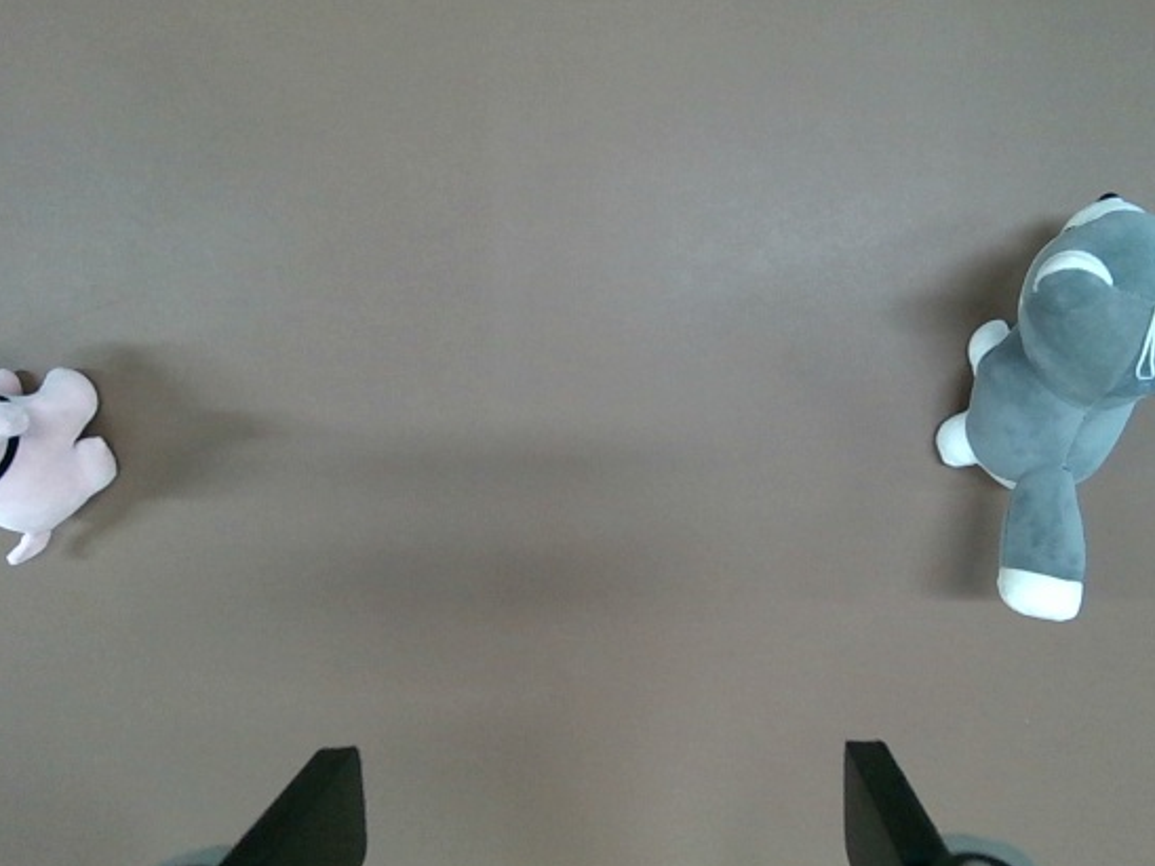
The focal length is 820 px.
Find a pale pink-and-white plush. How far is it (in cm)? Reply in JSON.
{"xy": [32, 462], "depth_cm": 56.6}
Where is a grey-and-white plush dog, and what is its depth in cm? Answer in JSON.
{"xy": [1097, 401], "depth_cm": 50.2}
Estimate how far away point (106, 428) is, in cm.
62.8
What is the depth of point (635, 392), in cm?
62.0
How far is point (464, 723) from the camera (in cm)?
66.6
